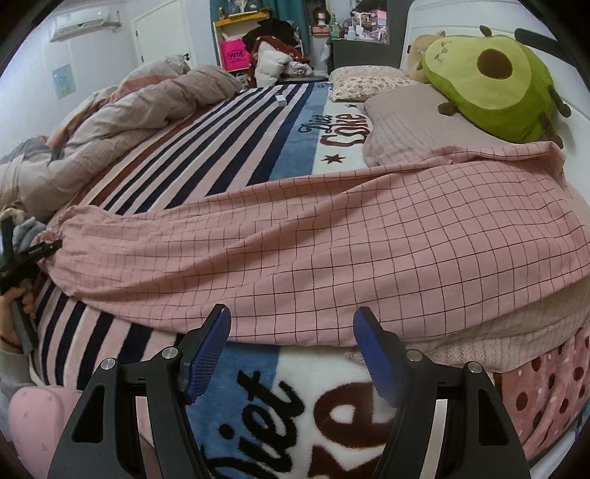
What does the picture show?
A pink checked cloth is spread across a bed with a striped blanket, pillows and a green plush toy, with dark gripper jaws in the foreground.

Which is further into the scene, the spot at pixel (234, 331) or the striped blanket at (206, 147)? Use a full sentence.
Of the spot at pixel (234, 331) and the striped blanket at (206, 147), the camera is farther from the striped blanket at (206, 147).

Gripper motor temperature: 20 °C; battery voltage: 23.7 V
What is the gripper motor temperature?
The gripper motor temperature is 20 °C.

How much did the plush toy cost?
I can't tell its price from the photo.

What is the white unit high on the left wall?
An air conditioner.

In this picture, how far from the camera is the crumpled beige duvet at (121, 111)? I need it in metres. Use a full sentence.
Along the camera's viewing axis, the crumpled beige duvet at (121, 111) is 0.512m out.

